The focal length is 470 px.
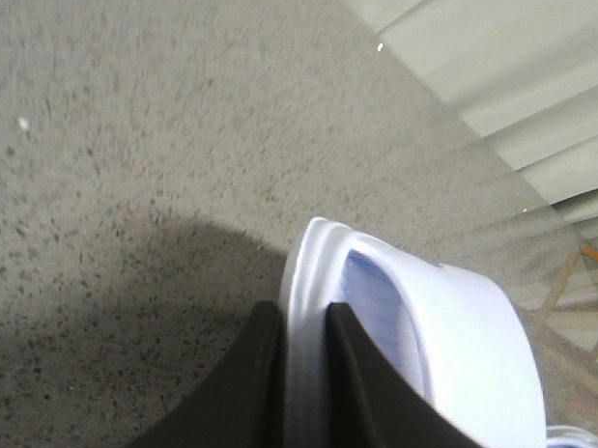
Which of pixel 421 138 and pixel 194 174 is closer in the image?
pixel 194 174

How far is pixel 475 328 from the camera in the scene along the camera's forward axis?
0.162 meters

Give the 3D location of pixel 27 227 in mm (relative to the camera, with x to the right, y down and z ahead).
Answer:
(-94, 1, 167)

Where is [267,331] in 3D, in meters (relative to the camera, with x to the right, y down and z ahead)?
(-0.006, 0.021, 0.096)

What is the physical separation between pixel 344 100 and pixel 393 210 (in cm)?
9.6

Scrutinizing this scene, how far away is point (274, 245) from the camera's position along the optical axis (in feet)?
0.859

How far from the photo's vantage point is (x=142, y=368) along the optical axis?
18.4 cm

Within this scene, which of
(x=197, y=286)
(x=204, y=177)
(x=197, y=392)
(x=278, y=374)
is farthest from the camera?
(x=204, y=177)

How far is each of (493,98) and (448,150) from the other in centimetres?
11.5

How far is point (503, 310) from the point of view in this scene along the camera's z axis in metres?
0.186

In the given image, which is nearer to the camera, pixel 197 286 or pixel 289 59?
pixel 197 286

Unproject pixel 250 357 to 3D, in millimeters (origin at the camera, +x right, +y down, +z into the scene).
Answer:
(-9, 24, 87)

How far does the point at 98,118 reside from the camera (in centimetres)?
20.0

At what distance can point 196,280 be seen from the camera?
8.46 inches

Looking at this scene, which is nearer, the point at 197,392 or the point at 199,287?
the point at 197,392

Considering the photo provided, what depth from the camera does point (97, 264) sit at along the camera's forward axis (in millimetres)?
182

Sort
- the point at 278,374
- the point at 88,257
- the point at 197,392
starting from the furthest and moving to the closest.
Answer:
the point at 88,257
the point at 278,374
the point at 197,392

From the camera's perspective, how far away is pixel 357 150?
36.8 centimetres

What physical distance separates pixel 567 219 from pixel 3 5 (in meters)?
0.967

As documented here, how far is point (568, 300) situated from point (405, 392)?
762 millimetres

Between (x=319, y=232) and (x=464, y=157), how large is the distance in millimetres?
474

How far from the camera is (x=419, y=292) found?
149mm

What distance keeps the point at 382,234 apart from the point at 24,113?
248 mm
